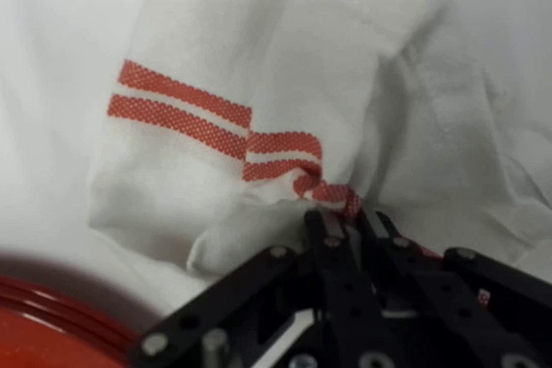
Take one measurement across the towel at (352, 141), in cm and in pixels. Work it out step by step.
Real size ~ 18.6 cm
Edge pixels: (99, 141), (550, 141)
Size in the image = 550 - 99 = 451 px
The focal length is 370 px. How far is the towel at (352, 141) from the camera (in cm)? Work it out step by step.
Distance from the camera = focal length * real size / size in the image = 370 * 18.6 / 451 = 15.3 cm
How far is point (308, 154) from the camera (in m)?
0.149
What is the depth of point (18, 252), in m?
0.193
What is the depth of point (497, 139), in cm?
15.1
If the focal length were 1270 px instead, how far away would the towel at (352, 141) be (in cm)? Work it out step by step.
Distance from the camera = focal length * real size / size in the image = 1270 * 18.6 / 451 = 52.4 cm
